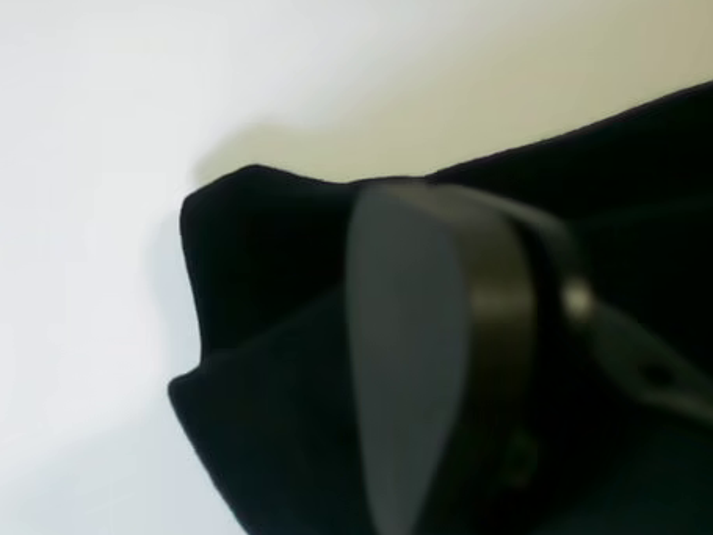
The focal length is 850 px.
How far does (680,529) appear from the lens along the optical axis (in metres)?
0.076

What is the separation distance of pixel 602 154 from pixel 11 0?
0.621 ft

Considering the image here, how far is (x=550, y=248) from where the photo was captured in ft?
0.284

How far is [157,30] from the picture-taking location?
26.1 centimetres

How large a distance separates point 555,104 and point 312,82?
0.211ft

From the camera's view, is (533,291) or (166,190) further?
(166,190)

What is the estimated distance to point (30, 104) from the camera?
0.260 metres

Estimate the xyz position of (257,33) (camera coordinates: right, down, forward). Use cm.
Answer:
(-3.0, -7.0, 25.6)

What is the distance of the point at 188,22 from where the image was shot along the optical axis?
0.854ft

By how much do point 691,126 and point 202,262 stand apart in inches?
4.93

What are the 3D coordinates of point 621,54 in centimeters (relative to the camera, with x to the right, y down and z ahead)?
(6.5, -5.4, 24.1)

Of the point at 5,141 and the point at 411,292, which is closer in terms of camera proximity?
the point at 411,292

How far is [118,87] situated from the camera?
0.258 m

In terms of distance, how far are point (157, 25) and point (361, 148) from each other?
0.078 meters

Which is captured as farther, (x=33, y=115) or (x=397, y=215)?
(x=33, y=115)

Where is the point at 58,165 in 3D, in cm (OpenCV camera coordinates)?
(-9.2, -3.2, 25.3)

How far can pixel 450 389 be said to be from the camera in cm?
8.4

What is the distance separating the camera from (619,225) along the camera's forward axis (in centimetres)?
21.4

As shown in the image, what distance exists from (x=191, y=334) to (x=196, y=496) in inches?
1.73

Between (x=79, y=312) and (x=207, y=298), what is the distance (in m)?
0.041

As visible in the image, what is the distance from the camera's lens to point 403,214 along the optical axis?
9.7 centimetres
